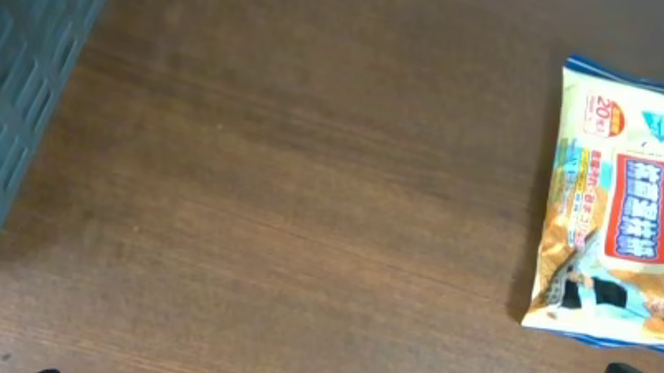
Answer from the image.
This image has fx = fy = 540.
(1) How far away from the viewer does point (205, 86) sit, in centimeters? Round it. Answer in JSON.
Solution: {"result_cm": 39}
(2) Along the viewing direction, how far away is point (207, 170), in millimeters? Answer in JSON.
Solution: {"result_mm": 375}
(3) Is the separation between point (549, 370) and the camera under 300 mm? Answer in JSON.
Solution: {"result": false}
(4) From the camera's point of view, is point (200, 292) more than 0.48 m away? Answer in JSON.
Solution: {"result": false}
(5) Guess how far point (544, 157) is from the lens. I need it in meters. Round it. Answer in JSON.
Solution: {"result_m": 0.43}
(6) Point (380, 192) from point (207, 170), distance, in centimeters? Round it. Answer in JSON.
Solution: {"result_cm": 13}
